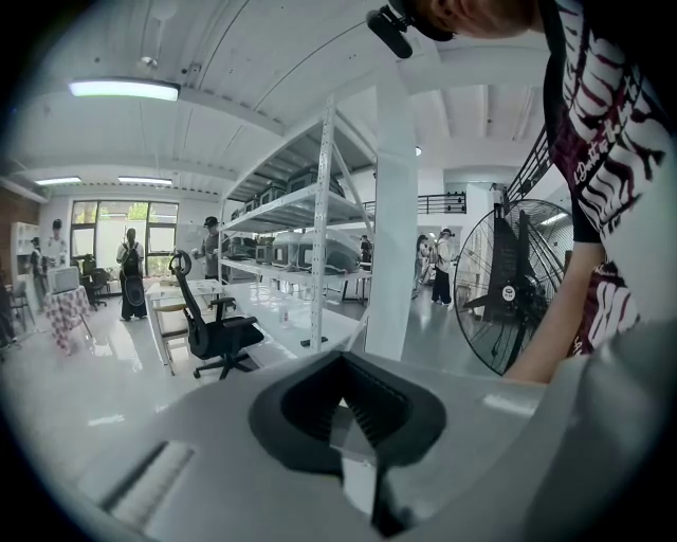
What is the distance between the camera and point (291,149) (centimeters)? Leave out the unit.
93.9
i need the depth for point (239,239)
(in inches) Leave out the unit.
67.2
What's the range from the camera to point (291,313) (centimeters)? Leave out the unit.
132.9
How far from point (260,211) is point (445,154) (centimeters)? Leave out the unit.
766.1
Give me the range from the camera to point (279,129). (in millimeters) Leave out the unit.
1636
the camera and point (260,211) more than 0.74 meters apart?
yes
